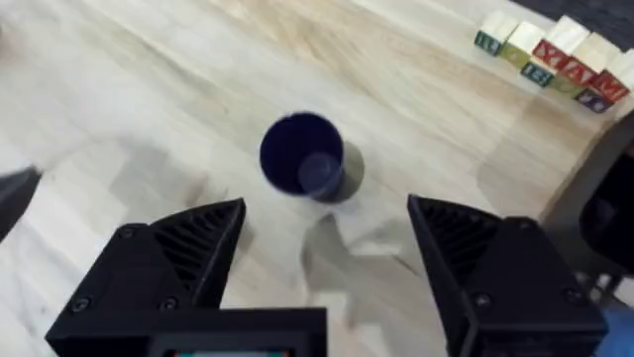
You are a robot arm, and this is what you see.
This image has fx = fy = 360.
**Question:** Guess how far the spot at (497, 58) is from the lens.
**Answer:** approx. 41.2 cm

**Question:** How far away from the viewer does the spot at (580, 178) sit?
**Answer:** approx. 29.9 cm

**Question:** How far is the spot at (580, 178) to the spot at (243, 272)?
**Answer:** approx. 33.9 cm

